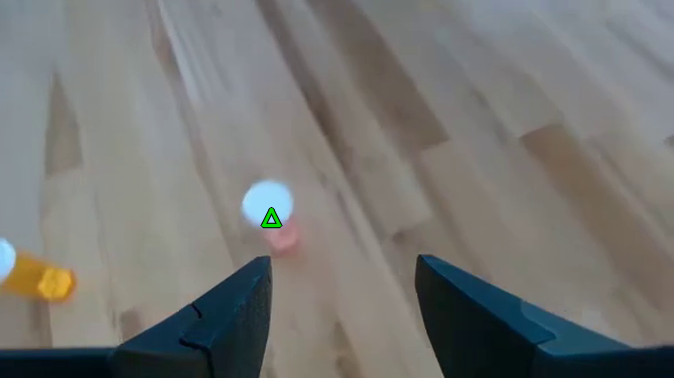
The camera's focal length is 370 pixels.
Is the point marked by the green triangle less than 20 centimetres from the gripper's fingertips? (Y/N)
Y.

